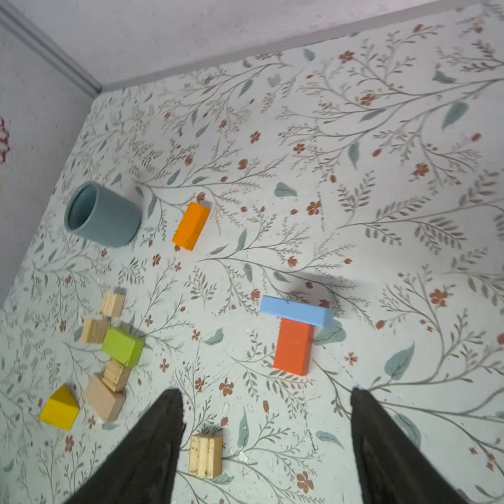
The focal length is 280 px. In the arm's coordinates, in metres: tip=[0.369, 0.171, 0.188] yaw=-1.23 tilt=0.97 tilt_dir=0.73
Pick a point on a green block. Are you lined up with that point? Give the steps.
Green block: at (122, 347)
Going straight down, the gripper lands at: (364, 385)
Gap right in the image ≈ -0.291 m
Gap up in the image ≈ 0.037 m
Image right, in the arm's axes = (cos(yaw), sin(yaw)) = (cos(-1.23), sin(-1.23)) = (0.334, -0.942)
Image up, in the arm's axes = (-sin(yaw), cos(yaw)) = (0.942, 0.334)
Move = gap right × image right + gap up × image up = -0.291 × (0.334, -0.942) + 0.037 × (0.942, 0.334) = (-0.062, 0.286) m
Target = tip + move = (0.369, 0.171) + (-0.062, 0.286) = (0.307, 0.457) m
Length of the move = √((-0.062)² + 0.286²) = 0.293 m
Lined up (within 0.02 m)? 0.293 ≥ 0.02, so no
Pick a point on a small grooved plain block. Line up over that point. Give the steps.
Small grooved plain block: at (206, 445)
Going straight down, the gripper lands at: (364, 385)
Gap right in the image ≈ -0.151 m
Gap up in the image ≈ -0.051 m
Image right, in the arm's axes = (cos(yaw), sin(yaw)) = (cos(-1.23), sin(-1.23)) = (0.334, -0.942)
Image up, in the arm's axes = (-sin(yaw), cos(yaw)) = (0.942, 0.334)
Move = gap right × image right + gap up × image up = -0.151 × (0.334, -0.942) + (-0.051) × (0.942, 0.334) = (-0.098, 0.125) m
Target = tip + move = (0.369, 0.171) + (-0.098, 0.125) = (0.271, 0.296) m
Length of the move = √((-0.098)² + 0.125²) = 0.159 m
Lined up before moving (within 0.02 m)? 0.159 ≥ 0.02, so no
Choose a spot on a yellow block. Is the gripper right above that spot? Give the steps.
Yellow block: at (60, 412)
Going straight down, the gripper lands at: (364, 385)
Gap right in the image ≈ -0.394 m
Gap up in the image ≈ -0.036 m
Image right, in the arm's axes = (cos(yaw), sin(yaw)) = (cos(-1.23), sin(-1.23)) = (0.334, -0.942)
Image up, in the arm's axes = (-sin(yaw), cos(yaw)) = (0.942, 0.334)
Move = gap right × image right + gap up × image up = -0.394 × (0.334, -0.942) + (-0.036) × (0.942, 0.334) = (-0.166, 0.359) m
Target = tip + move = (0.369, 0.171) + (-0.166, 0.359) = (0.203, 0.530) m
Length of the move = √((-0.166)² + 0.359²) = 0.396 m
Lined up (within 0.02 m)? 0.396 ≥ 0.02, so no
